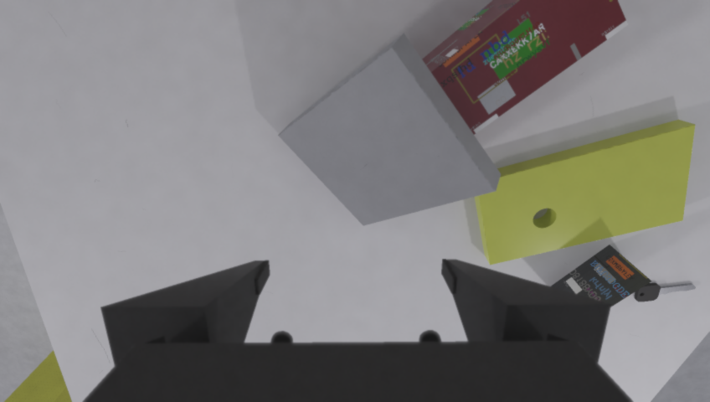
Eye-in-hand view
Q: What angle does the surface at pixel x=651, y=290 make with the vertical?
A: 89 degrees
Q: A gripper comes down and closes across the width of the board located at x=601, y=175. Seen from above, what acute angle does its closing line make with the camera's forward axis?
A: 17 degrees
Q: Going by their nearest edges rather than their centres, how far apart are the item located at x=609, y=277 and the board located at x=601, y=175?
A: 1.9 centimetres
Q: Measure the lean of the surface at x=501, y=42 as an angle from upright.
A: 90 degrees
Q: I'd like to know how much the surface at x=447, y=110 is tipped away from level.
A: 56 degrees
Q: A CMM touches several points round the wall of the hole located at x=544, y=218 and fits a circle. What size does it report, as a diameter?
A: 1.8 centimetres
